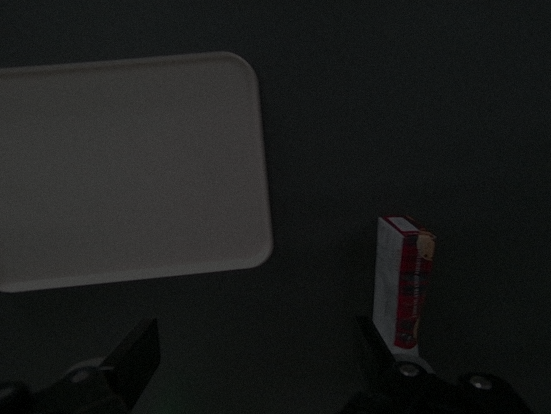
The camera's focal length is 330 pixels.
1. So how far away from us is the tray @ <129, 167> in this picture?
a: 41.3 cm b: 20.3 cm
a
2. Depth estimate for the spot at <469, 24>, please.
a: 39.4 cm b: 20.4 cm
a
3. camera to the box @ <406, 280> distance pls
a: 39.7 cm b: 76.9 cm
a
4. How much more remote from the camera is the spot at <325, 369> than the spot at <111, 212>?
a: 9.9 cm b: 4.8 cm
a
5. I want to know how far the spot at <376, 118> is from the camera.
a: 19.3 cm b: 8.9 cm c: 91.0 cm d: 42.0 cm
d
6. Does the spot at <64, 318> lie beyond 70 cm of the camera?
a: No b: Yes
a
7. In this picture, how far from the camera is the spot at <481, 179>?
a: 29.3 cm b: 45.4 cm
b
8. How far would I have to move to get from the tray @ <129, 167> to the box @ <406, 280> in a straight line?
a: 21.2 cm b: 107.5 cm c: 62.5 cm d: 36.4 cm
d
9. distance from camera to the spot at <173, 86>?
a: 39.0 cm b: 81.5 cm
a
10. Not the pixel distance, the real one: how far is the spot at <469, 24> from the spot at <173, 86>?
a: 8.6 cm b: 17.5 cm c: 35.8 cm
c
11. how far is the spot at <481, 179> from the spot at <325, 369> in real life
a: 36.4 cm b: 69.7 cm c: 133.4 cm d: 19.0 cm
a
